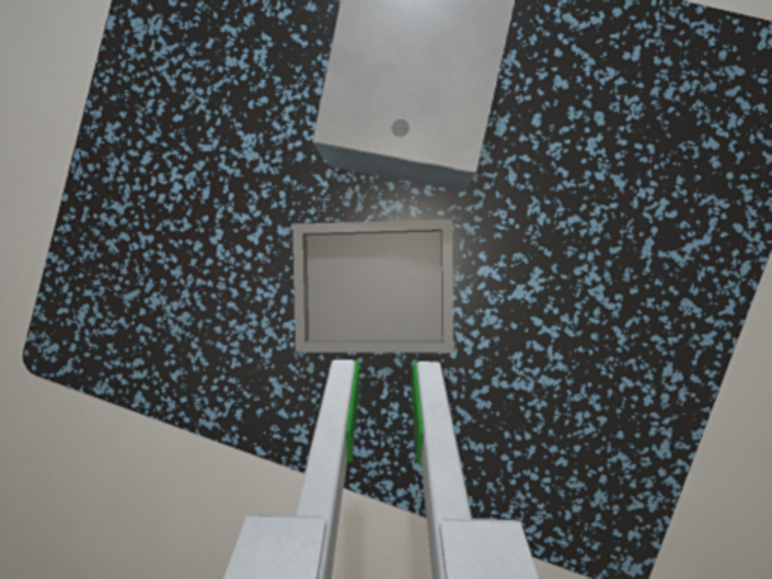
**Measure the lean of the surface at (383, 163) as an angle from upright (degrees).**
0

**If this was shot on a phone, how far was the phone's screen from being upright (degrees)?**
85

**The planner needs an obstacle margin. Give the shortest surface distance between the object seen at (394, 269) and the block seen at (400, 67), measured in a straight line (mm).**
19

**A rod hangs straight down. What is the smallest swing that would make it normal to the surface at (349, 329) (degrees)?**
0

